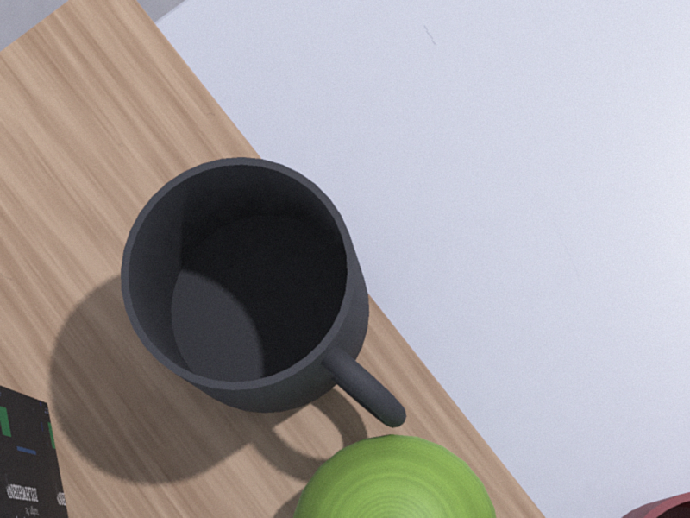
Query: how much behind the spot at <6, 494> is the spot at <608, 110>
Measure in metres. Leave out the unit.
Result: 0.105
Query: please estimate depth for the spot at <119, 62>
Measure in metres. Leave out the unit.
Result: 0.705
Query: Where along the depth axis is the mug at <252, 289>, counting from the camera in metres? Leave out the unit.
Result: 0.676
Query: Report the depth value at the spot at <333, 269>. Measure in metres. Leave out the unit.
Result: 0.676
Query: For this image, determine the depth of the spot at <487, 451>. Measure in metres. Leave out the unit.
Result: 0.660
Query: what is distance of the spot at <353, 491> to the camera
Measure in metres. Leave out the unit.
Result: 0.590
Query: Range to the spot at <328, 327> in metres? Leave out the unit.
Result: 0.671
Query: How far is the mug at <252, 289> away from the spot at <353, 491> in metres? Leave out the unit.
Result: 0.123
